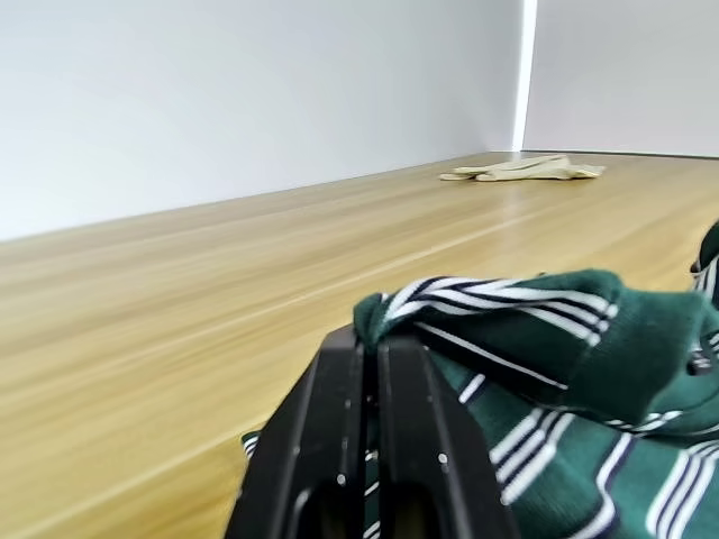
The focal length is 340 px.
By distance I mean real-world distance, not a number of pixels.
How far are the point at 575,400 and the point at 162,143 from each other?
0.639m

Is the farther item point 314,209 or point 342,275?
point 314,209

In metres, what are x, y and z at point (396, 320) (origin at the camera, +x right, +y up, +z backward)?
(0.008, -0.007, -0.085)

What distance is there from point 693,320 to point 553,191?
0.547m

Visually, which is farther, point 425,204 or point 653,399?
point 425,204

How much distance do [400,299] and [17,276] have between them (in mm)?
495

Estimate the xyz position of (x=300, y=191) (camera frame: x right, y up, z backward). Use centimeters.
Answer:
(-12.7, 19.9, -66.8)

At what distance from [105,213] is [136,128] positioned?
14.1cm

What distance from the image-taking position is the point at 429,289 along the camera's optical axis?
0.088 metres

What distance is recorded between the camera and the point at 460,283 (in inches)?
3.48

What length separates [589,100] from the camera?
841 mm

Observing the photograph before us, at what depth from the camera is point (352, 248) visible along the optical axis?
394 millimetres

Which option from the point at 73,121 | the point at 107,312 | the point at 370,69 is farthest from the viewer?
the point at 370,69

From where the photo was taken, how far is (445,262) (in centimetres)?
34.4

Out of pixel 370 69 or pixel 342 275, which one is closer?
pixel 342 275

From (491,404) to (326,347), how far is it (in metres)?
0.050

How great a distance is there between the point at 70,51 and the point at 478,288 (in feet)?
2.048

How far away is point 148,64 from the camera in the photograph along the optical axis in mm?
487

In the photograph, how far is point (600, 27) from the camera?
77.4 centimetres

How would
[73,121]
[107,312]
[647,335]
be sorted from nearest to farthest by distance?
[647,335]
[107,312]
[73,121]

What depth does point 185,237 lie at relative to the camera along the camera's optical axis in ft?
1.523

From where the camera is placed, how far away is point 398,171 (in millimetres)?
799

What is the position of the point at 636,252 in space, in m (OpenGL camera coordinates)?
(0.268, 0.040, -0.336)
